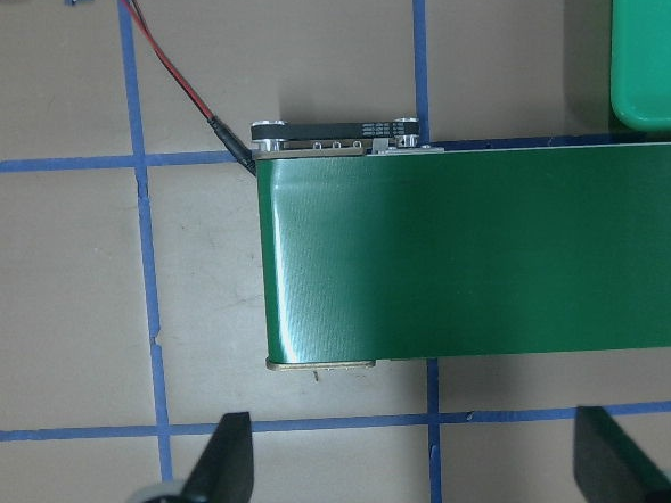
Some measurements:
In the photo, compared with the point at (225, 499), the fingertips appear higher.
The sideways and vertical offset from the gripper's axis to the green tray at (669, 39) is 23 cm right and 18 cm up.
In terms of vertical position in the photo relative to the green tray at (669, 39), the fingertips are further down.
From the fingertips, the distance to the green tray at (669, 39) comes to 41 cm.
